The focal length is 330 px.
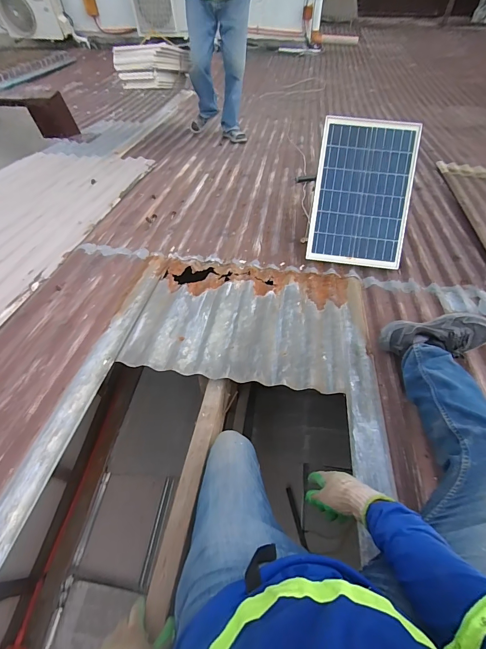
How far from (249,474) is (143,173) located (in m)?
1.914

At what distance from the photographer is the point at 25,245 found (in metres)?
1.403

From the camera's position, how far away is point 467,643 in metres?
0.328

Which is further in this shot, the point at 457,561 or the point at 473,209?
the point at 473,209

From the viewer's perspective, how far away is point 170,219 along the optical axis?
1575mm

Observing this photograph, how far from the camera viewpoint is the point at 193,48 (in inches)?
82.71

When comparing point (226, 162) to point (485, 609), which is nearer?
point (485, 609)

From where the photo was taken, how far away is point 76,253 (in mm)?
1363

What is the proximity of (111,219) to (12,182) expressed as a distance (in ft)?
2.920

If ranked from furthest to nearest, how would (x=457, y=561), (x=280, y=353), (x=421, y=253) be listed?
(x=421, y=253) > (x=280, y=353) > (x=457, y=561)

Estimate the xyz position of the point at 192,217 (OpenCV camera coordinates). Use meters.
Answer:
(-0.243, -0.512, 1.601)

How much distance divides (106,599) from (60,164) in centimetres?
241.0

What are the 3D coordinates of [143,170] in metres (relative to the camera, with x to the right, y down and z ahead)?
(-0.610, -0.945, 2.046)

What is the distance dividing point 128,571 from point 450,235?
2.159 m

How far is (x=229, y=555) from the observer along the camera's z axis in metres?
0.526

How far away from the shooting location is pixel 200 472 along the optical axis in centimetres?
76.9

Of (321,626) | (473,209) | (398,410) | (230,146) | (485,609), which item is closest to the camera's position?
(321,626)

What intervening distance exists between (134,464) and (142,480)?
0.096 m

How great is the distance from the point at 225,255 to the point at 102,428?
45.40 inches

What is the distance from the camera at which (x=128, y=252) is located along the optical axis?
4.497 feet

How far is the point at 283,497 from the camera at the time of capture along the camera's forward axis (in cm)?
164.3

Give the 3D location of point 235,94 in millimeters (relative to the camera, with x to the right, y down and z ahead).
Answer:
(-53, -1630, 2362)

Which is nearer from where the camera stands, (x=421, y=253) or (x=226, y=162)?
(x=421, y=253)
